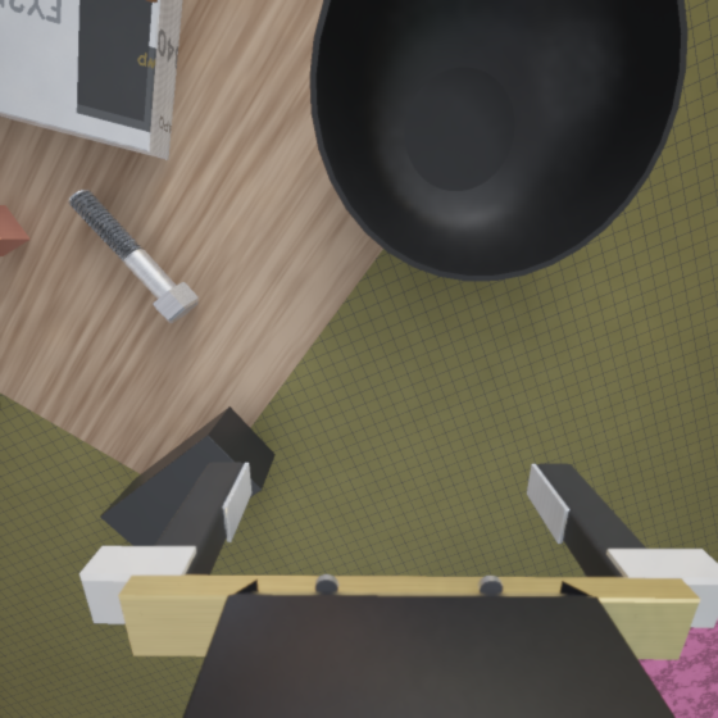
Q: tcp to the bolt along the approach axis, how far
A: 14.4 cm
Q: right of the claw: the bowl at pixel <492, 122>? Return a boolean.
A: true
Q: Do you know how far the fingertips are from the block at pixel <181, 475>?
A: 19.2 cm
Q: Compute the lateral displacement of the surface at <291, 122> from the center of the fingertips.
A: 5.5 cm to the left
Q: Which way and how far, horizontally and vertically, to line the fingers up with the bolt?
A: 15.8 cm to the left; 6.5 cm up
